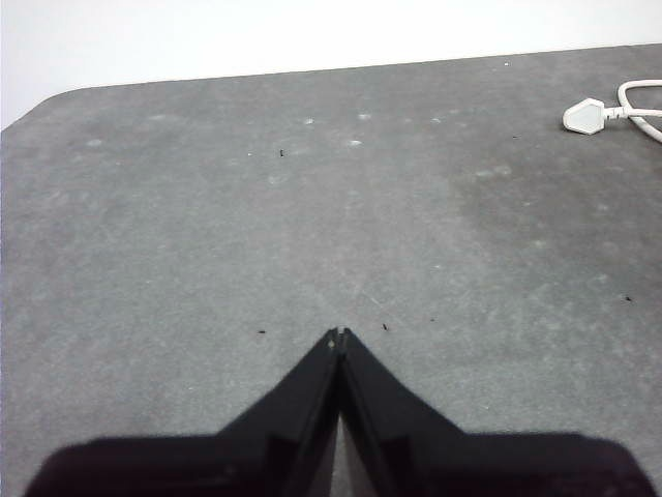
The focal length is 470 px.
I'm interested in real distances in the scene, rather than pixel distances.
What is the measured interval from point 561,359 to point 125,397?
0.227 m

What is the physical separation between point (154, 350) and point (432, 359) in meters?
0.156

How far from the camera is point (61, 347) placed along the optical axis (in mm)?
274

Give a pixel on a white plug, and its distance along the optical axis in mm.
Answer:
[589, 114], 461 mm

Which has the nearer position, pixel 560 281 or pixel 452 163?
pixel 560 281

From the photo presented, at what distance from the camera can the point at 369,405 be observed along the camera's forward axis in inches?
3.48

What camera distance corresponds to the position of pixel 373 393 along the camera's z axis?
0.092 meters

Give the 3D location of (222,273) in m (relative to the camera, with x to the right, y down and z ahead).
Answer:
(-0.079, 0.017, 0.320)

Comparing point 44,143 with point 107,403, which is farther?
point 44,143

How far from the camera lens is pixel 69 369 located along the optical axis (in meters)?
0.261

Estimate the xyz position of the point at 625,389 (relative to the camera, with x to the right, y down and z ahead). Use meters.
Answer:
(0.140, 0.069, 0.231)

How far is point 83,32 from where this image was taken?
624 millimetres

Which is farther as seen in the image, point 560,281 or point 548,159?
point 548,159

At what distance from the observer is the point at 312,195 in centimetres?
39.9

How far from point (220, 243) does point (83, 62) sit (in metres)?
0.469

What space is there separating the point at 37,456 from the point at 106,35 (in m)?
0.584

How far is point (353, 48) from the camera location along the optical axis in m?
0.666

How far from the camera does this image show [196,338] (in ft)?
0.900
